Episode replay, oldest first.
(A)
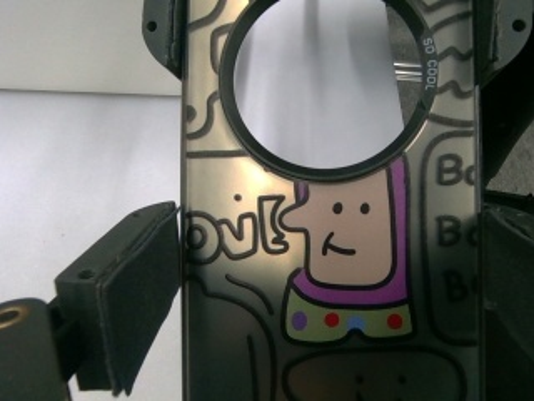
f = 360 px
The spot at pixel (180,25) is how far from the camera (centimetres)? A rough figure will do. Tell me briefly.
It's roughly 10 centimeters from the lens.
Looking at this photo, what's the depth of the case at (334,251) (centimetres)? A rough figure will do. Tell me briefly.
The depth is 9 centimeters.
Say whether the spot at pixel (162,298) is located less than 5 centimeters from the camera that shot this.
nope
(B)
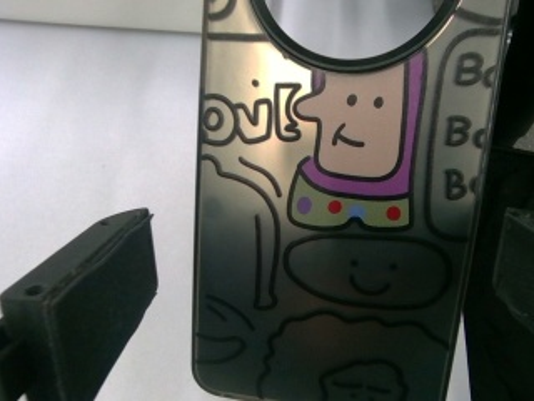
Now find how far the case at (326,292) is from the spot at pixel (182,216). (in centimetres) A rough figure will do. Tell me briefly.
Somewhere around 11 centimeters.
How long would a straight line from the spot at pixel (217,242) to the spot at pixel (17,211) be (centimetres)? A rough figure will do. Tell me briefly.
Best guess: 15 centimeters.
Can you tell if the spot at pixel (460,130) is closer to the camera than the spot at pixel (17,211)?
yep
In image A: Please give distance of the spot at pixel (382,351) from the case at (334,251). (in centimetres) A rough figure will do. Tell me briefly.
It's about 3 centimeters.
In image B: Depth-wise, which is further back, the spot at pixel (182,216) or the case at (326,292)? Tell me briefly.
The spot at pixel (182,216).
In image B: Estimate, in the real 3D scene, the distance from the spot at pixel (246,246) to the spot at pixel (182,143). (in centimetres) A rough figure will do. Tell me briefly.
About 12 centimeters, straight-line.
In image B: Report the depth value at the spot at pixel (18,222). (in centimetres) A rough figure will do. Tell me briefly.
It's roughly 20 centimeters from the lens.
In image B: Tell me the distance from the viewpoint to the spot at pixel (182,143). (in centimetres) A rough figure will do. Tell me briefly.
Depth: 21 centimeters.
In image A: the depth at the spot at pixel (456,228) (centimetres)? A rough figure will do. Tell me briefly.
It's roughly 8 centimeters from the lens.
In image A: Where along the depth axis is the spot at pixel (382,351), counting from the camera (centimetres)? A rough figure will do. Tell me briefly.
Maybe 9 centimeters.
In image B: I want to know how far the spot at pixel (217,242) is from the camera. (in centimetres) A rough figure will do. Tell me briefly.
11 centimeters.
